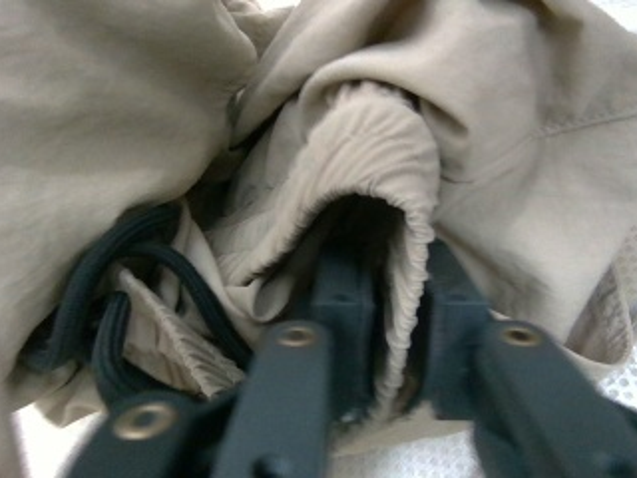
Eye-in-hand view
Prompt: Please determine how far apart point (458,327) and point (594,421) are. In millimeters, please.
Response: 24 millimeters

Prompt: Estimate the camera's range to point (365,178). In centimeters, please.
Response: 7.4 centimeters

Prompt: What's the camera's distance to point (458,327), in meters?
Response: 0.071 meters

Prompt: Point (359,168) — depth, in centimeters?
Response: 7.5 centimeters

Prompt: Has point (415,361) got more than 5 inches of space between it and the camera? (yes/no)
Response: no

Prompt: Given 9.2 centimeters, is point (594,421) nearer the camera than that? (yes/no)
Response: yes

